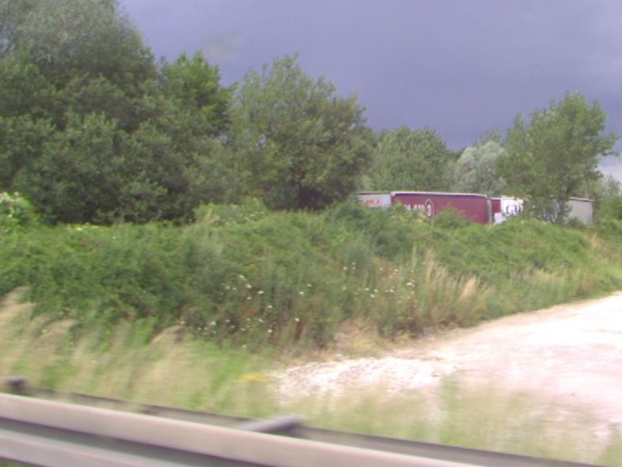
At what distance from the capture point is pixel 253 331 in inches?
819

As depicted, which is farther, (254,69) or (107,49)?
(254,69)

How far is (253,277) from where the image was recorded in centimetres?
2248

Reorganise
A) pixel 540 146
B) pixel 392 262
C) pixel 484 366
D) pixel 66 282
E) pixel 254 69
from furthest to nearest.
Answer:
pixel 540 146, pixel 254 69, pixel 392 262, pixel 484 366, pixel 66 282

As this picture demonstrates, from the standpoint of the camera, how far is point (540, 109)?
51.5 m

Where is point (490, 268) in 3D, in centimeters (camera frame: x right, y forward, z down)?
(706, 3396, 133)

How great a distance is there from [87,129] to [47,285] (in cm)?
1284

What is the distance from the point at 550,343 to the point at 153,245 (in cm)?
1167

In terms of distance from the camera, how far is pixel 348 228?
30.6 meters

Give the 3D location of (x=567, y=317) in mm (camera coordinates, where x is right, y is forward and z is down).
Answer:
(9281, 31031, 2922)

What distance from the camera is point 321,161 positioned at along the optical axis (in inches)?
1554

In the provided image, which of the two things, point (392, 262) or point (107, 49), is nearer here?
point (392, 262)

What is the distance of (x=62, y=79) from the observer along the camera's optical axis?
32.7 metres

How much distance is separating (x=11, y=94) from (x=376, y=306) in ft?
48.9

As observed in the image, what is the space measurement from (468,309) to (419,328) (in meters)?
4.01

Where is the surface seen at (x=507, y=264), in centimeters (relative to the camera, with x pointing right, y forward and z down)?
(827, 3637, 124)

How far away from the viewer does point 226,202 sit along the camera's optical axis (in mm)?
34044

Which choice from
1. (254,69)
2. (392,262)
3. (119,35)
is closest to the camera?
(392,262)

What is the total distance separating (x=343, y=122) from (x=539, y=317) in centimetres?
1417

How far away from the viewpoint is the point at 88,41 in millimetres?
32192

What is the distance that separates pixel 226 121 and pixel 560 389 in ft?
104

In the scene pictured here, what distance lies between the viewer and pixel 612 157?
4934 centimetres

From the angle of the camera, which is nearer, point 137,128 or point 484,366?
point 484,366
